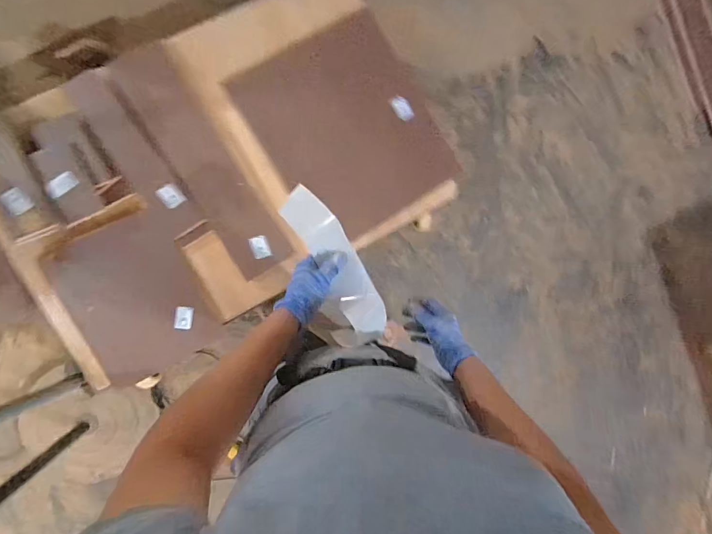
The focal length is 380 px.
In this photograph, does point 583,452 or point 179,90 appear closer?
point 179,90

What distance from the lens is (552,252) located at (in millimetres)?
1376

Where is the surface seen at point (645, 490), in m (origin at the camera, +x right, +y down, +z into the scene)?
(1.096, 0.846, 1.343)

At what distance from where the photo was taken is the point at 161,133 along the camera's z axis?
102.6cm

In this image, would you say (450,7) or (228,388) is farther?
(450,7)

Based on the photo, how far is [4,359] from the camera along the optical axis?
1.206 metres

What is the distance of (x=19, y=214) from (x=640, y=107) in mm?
2111

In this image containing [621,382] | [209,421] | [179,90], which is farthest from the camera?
[621,382]

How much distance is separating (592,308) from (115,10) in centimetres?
193.3

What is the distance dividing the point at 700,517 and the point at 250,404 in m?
1.735

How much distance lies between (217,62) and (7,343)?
1071mm

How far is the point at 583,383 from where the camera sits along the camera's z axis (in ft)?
4.513

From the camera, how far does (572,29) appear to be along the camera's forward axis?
4.892ft

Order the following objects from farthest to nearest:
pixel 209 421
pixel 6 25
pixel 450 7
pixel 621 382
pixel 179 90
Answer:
pixel 450 7 → pixel 621 382 → pixel 6 25 → pixel 179 90 → pixel 209 421

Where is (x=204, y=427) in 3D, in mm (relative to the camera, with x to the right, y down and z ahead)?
(-145, 155, 365)

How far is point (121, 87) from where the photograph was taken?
3.387 ft

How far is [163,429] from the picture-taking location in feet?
1.134

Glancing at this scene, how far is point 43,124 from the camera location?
0.958 meters

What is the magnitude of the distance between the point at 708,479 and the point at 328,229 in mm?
1630

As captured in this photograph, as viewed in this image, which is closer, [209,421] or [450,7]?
[209,421]

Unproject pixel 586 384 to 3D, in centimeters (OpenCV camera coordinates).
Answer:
(87.7, 44.9, 137.3)

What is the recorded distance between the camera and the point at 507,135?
135.5 centimetres

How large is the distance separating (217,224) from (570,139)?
48.25 inches
